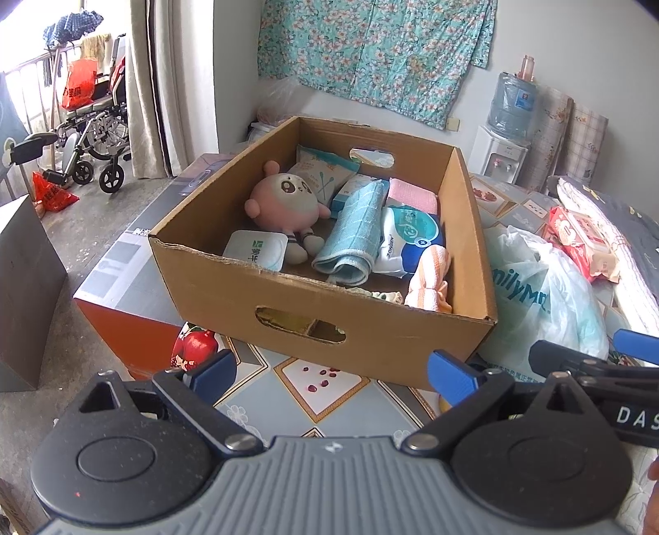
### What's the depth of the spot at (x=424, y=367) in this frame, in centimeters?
Around 24.9 cm.

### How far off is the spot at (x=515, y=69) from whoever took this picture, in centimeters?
Around 125.9 cm.

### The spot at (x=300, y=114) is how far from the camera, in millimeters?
Around 1732 mm.

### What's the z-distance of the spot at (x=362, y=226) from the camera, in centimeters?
Around 36.0 cm.

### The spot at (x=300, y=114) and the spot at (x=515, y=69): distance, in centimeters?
Around 138.1 cm.

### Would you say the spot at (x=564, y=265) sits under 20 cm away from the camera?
No.

